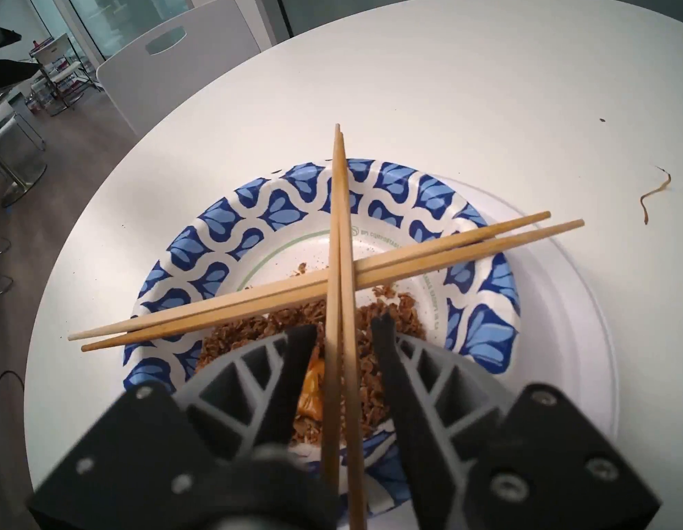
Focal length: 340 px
Q1. I'd like the distance from the camera to the spot at (x=664, y=114).
A: 78.8 inches
B: 9.2 inches
C: 18.8 inches
D: 38.4 inches
A1. B

Q2. I'd like the distance from the camera to the spot at (x=440, y=240).
A: 5.5 inches
B: 10.1 inches
A2. A

Q3. I'd like the distance from the camera to the spot at (x=476, y=346).
A: 4.6 inches
B: 8.5 inches
A3. A

